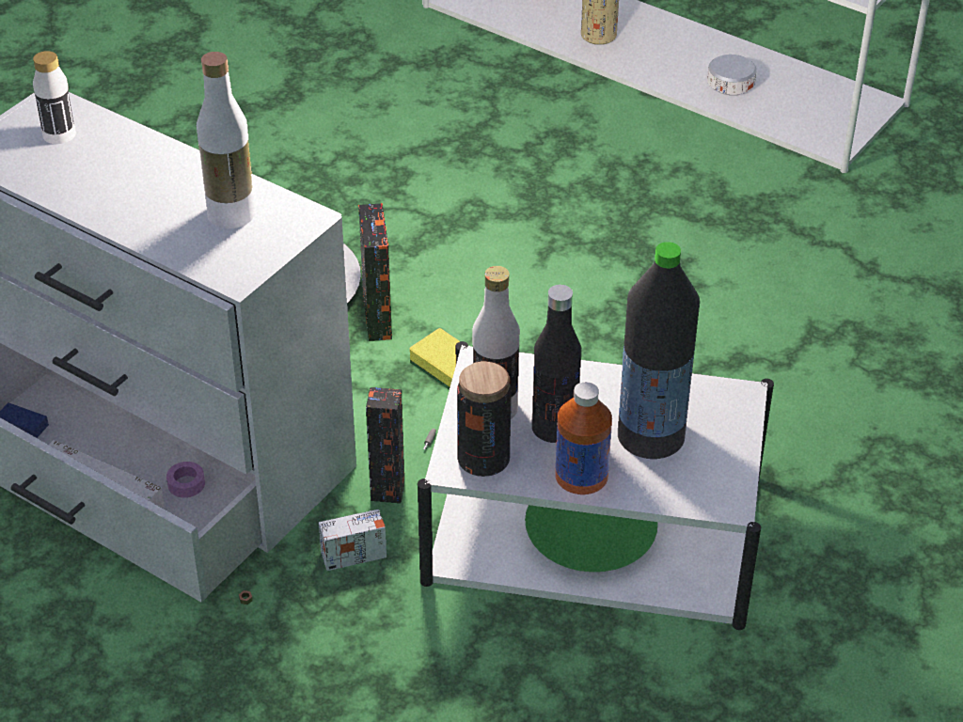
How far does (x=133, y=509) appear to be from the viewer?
2.419 m

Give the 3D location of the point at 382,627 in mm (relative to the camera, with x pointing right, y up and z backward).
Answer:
(-129, -347, -2441)

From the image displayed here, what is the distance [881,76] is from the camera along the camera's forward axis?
3369 millimetres

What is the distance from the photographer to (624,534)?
2.537 m

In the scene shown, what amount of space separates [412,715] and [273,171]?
1.148 m

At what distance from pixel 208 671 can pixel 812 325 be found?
3.553ft

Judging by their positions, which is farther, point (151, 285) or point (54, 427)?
point (54, 427)

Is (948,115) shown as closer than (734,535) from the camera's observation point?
No

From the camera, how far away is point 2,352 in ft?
8.755

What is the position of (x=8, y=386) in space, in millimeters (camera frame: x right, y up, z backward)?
(-684, -37, -2713)

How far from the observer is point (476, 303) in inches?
114.62

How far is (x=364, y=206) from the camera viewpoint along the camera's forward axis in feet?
9.151

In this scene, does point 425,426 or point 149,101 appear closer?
point 425,426

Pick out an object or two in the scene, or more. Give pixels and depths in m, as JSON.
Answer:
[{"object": "bottle", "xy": [53, 100], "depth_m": 2.410}]

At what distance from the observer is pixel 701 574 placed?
8.171 ft

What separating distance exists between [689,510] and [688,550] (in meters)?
0.199

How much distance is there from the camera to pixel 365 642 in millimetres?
2423

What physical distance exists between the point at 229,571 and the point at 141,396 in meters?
0.260
